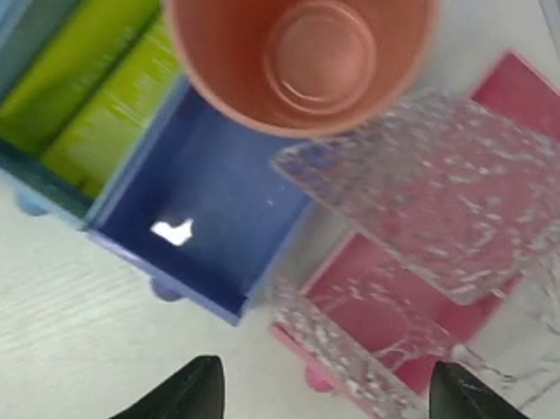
Q: What's the approach distance from the fingertips to the blue compartment bin seen at (x=201, y=222), in millimeters? Answer "absent" if you can't see it.
A: 180 millimeters
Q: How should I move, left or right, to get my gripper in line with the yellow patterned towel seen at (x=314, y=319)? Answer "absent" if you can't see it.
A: absent
